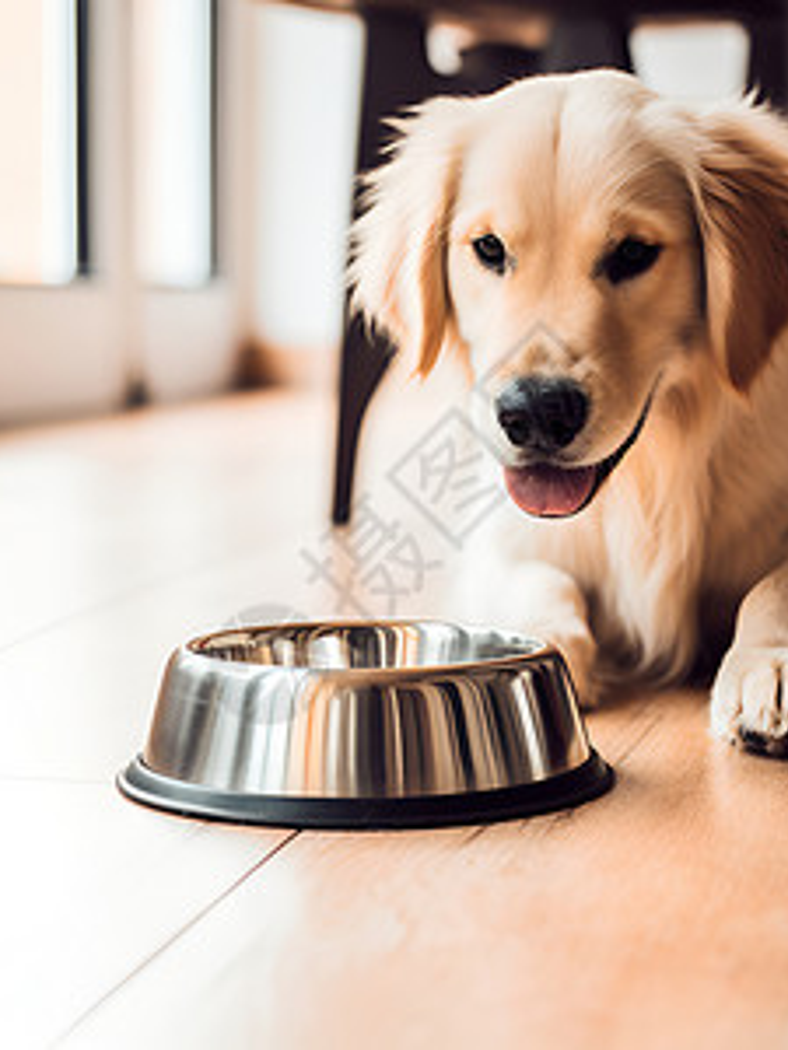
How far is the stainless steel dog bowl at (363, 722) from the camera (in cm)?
120.4
